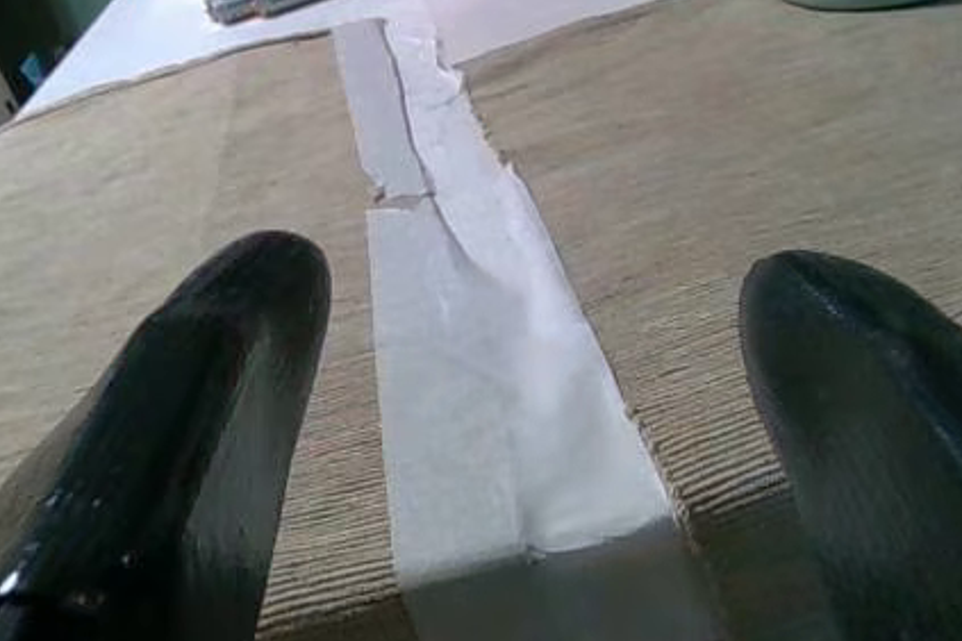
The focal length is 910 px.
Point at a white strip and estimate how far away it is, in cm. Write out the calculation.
Pixel: (478, 344)
Endpoints: (382, 451), (606, 362)
Span in the image = sqrt((606 - 382)^2 + (451 - 362)^2) = 241 px
Actual span: about 4.5 cm
Distance = focal length * actual span / span in the image = 910 * 4.5 / 241 = 17.0 cm
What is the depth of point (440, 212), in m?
0.241
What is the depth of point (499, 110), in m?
0.287
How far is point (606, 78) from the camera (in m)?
0.287
